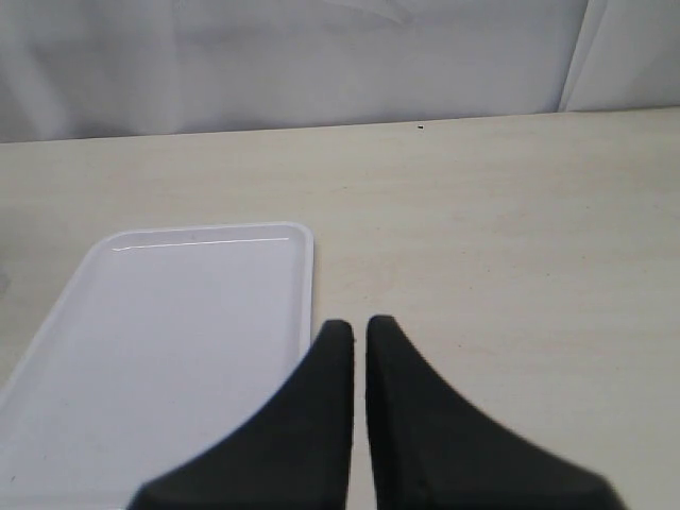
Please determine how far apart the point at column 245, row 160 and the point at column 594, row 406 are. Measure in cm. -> 44.0
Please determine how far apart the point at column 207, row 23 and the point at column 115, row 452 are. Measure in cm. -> 47.3
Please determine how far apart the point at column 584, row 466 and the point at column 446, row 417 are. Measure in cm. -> 27.3
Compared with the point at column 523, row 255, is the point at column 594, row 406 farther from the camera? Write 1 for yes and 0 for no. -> 0
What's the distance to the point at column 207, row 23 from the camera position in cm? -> 60.7
